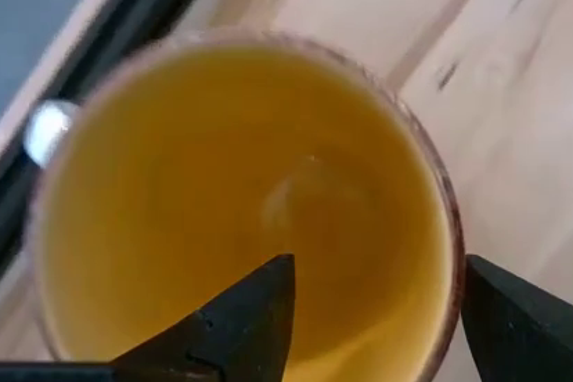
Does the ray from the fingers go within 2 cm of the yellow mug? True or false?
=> false
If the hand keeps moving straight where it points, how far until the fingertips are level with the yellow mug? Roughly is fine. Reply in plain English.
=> Close to 5 cm.
